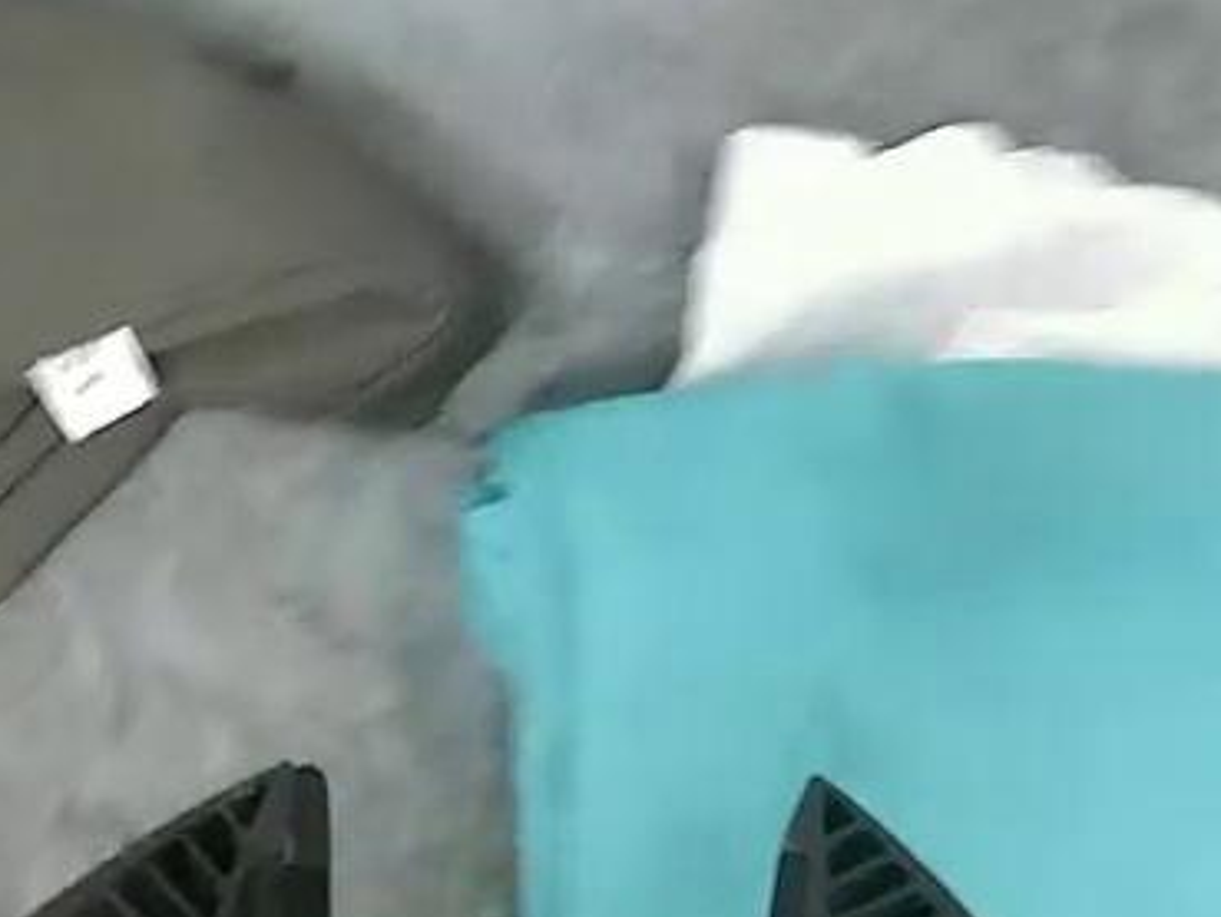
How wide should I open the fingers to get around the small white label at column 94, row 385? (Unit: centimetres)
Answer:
1.8 centimetres.
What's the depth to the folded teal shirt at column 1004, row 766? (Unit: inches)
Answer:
9.4 inches.
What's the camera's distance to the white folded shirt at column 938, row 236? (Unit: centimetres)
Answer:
25.0 centimetres.
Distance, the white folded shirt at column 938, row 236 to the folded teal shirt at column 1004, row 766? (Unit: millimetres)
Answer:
87 millimetres.
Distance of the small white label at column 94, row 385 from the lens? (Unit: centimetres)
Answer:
24.1 centimetres.
